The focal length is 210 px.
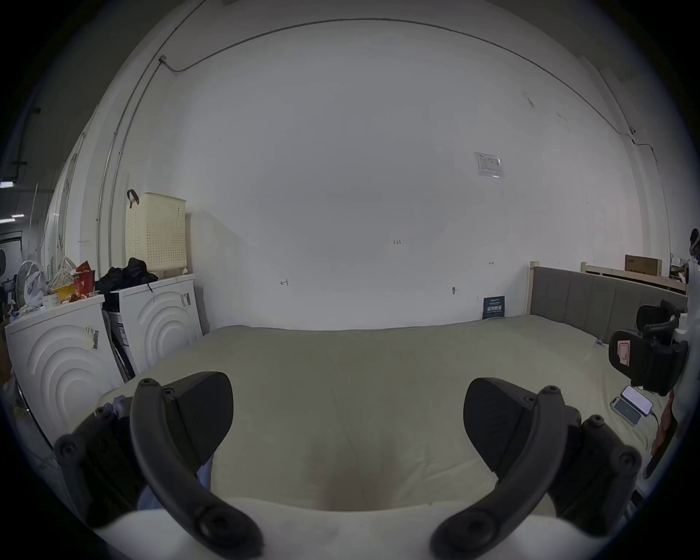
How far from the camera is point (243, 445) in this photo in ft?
1.09

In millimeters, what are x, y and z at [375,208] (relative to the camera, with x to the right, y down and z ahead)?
(137, -397, 1080)

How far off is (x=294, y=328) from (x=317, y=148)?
1083mm

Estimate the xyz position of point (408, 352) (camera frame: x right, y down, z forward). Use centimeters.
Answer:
(23.9, 29.2, 79.6)

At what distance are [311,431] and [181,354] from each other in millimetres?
774

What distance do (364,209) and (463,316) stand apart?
870 mm

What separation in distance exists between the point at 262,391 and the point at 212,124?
1.77 meters

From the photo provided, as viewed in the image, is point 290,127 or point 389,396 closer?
point 389,396

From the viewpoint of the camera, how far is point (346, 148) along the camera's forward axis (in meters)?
1.04

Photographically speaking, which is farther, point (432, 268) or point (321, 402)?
point (432, 268)

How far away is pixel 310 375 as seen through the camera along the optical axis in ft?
2.16

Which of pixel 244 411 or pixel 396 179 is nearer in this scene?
pixel 244 411

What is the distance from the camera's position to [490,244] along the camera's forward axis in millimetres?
1074

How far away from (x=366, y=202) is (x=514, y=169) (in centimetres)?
109.7

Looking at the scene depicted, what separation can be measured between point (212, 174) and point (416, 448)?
5.600ft

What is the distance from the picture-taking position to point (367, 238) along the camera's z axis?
1.10 metres

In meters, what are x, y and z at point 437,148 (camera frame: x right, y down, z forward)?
(0.525, -0.798, 1.011)

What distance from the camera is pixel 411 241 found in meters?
1.09

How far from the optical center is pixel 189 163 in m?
1.07

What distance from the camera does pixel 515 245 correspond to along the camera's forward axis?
1062mm

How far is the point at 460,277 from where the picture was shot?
43.70 inches
